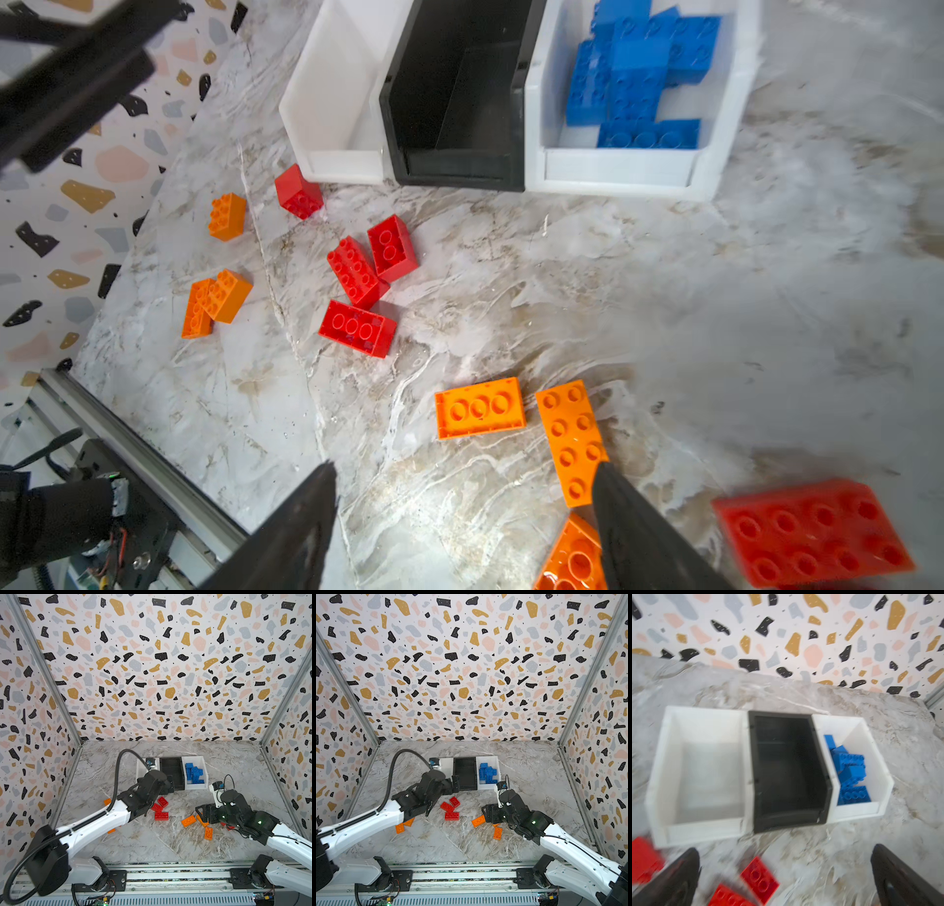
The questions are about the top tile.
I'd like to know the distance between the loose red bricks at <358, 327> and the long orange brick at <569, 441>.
185 mm.
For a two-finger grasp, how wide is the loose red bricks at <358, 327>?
32 mm.
